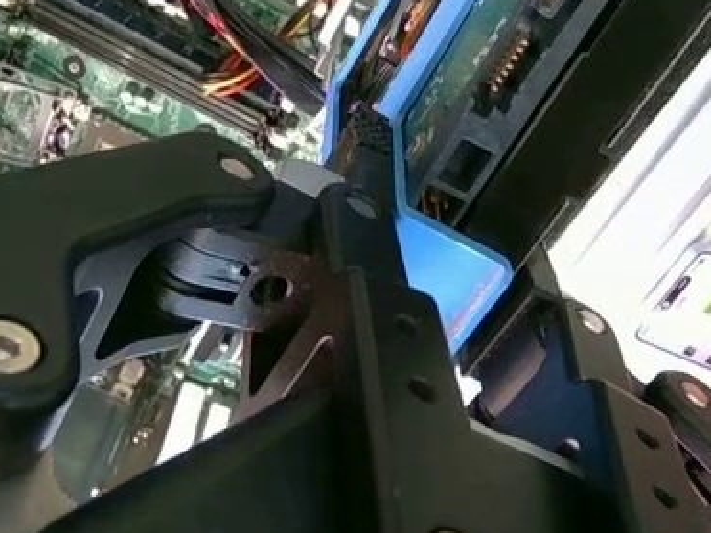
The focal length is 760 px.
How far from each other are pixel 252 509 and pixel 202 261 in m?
0.045

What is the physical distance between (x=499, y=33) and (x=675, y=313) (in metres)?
0.400

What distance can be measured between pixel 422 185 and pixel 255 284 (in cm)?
4.2

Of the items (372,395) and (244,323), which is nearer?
(372,395)

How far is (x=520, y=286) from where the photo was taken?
13.5 centimetres

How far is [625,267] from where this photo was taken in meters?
0.470

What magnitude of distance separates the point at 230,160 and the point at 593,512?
0.219ft

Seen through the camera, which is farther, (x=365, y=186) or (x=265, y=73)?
(x=265, y=73)

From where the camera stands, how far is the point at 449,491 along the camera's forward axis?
0.070 meters

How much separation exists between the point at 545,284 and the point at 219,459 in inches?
3.12

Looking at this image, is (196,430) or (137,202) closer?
(137,202)

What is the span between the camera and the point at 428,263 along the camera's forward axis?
0.129m

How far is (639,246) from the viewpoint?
463 mm

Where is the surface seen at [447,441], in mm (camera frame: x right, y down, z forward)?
(9, 17, 76)

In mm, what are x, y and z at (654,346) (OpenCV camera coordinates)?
(195, 52, 492)

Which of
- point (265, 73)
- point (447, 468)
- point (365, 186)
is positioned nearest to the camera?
point (447, 468)

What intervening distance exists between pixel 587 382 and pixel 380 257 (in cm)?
3.3

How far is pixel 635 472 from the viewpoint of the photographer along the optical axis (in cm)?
8.5

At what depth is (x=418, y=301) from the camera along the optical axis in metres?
0.096

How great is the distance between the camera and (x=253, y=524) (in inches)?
2.58

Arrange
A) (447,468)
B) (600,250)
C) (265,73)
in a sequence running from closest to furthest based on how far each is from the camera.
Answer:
(447,468) → (265,73) → (600,250)

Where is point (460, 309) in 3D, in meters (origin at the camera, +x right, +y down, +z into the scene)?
(0.018, 0.007, 0.132)

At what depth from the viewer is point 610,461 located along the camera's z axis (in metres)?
0.086
